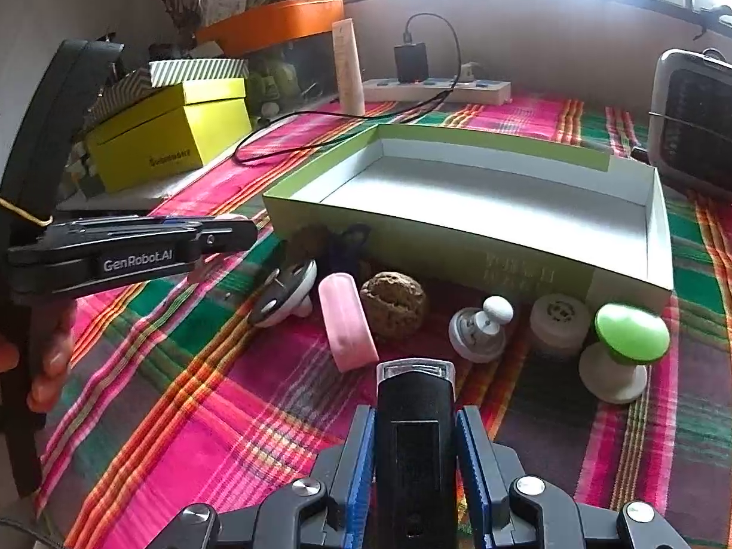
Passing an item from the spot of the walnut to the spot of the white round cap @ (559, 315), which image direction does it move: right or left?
right
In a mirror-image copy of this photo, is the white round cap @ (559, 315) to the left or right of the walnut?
left
